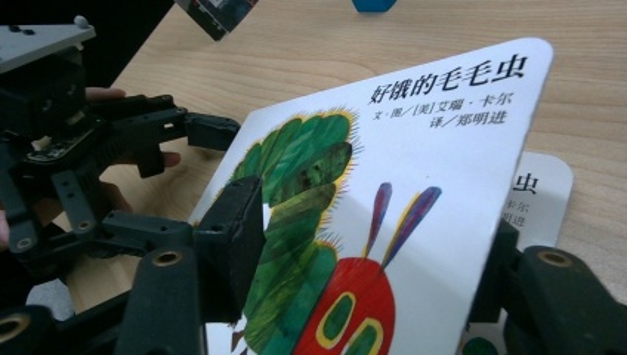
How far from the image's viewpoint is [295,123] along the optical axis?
0.165m

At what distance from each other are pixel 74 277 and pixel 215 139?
0.637ft

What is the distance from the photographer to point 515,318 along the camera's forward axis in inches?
2.58

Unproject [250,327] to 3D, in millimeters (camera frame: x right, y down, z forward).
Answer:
(-19, 46, 98)

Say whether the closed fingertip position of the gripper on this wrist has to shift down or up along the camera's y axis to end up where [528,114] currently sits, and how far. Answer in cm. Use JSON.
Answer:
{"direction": "up", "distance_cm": 2.0}

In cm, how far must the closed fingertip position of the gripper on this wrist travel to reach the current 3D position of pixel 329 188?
1.1

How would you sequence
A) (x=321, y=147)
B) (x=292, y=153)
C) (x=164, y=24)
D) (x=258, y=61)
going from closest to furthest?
(x=321, y=147) → (x=292, y=153) → (x=258, y=61) → (x=164, y=24)

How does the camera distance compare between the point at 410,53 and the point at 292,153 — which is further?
the point at 410,53

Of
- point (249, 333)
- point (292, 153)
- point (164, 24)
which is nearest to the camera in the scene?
point (249, 333)

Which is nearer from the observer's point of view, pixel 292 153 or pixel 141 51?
pixel 292 153

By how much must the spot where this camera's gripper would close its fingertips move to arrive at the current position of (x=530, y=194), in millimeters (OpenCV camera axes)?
(76, 0, 13)

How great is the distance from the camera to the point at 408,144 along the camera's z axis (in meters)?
0.087

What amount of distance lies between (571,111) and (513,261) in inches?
3.80

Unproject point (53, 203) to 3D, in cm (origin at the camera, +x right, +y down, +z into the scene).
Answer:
(-16.2, 1.7, 20.0)

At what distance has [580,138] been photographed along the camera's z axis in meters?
0.125

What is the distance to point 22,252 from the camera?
0.150 meters

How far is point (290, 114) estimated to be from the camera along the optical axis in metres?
0.174

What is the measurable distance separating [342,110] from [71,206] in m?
0.146

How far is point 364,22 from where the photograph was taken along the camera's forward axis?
22.8 centimetres

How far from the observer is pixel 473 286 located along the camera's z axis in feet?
0.201

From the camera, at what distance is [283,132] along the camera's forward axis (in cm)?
17.1

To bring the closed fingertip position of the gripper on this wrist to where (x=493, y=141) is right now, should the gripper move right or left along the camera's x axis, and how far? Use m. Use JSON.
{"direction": "right", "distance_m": 0.031}

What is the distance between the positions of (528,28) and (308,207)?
0.145m

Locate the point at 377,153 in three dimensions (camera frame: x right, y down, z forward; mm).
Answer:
(19, -7, 94)

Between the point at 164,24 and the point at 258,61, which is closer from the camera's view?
the point at 258,61

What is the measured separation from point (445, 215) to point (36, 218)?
19.6 centimetres
